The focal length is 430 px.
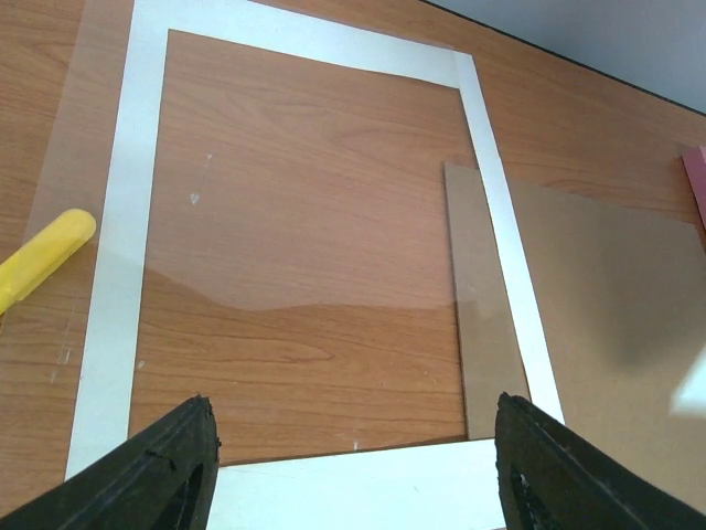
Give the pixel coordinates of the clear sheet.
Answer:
(287, 254)

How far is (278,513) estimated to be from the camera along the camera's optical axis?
0.23 meters

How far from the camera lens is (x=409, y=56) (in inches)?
15.88

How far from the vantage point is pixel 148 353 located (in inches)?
9.24

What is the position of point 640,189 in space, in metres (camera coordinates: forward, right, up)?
(0.448, 0.306, 0.081)

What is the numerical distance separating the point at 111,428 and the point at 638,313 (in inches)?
16.01

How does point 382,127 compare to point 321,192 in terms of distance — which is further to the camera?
point 382,127

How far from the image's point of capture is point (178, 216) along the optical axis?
26.9 cm

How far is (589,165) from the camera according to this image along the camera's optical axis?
43.4cm

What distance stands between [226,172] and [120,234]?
0.259 feet

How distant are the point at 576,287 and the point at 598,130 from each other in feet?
0.69

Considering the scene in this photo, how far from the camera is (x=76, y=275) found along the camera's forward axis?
0.777 feet

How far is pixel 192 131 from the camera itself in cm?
29.5

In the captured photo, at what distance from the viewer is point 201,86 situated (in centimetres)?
31.2

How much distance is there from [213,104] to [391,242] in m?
0.16

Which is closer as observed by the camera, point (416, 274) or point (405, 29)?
point (416, 274)

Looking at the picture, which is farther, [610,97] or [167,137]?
[610,97]

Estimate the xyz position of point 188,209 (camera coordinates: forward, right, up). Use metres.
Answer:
(0.274, -0.102, 0.036)
